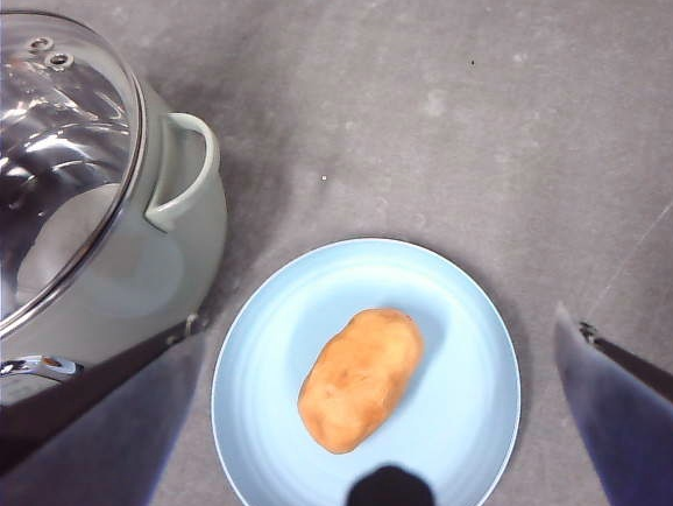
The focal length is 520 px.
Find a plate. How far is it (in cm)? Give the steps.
Position in the image: (451, 429)
Endpoints: (214, 374), (518, 374)
Apparent size = 518 - 214 = 304 px
Actual size ≈ 19.9 cm
Depth = focal length · actual size / apparent size = 520 · 19.9 / 304 = 34.0 cm
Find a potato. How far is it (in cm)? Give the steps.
Position in the image: (355, 382)
Endpoints: (321, 444), (397, 310)
Apparent size = √((397 - 321)² + (444 - 310)²) = 154 px
Actual size ≈ 9.2 cm
Depth = focal length · actual size / apparent size = 520 · 9.2 / 154 = 31.1 cm
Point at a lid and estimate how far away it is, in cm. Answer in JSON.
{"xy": [68, 91], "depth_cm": 37.0}
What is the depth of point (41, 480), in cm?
7.5
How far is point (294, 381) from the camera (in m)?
0.36
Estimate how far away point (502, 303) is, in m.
0.37
